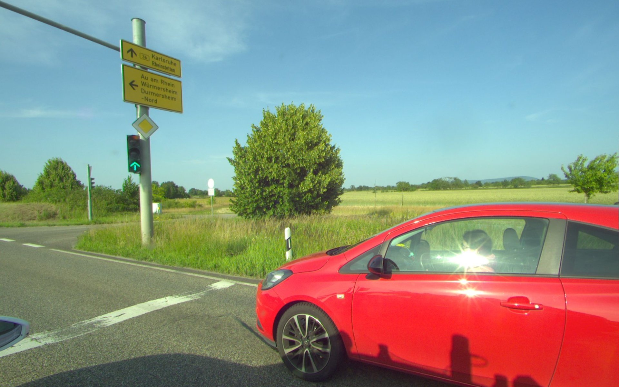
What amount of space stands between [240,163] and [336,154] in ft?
19.1

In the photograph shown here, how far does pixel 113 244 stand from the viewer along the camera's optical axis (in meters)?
10.5

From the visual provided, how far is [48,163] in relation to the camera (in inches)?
1506

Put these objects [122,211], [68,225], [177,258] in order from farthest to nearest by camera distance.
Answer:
[122,211] > [68,225] > [177,258]

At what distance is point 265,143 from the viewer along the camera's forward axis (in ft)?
57.5

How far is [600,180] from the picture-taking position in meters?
20.5

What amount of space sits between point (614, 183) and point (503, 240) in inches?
996

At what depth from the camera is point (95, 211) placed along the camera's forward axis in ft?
87.3

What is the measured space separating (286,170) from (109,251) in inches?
372

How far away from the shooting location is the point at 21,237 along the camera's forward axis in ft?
45.4

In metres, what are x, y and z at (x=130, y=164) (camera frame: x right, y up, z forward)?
(-5.59, 1.06, 9.88)

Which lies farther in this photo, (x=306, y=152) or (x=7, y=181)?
(x=7, y=181)

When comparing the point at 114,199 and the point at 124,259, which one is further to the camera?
the point at 114,199

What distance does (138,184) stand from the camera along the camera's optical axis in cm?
3057

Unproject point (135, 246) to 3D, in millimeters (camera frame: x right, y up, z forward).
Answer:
(-5289, -1372, 9602)

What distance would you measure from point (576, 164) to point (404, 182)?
63.7 feet

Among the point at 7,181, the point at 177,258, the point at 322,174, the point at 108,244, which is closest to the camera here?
the point at 177,258

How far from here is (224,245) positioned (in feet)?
28.0

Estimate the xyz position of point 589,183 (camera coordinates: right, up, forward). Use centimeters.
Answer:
(1805, 99, 2043)

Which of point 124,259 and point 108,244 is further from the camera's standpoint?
point 108,244

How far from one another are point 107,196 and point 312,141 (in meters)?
22.0

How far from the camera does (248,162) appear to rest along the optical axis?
62.6 ft

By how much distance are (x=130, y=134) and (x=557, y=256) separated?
35.4 feet
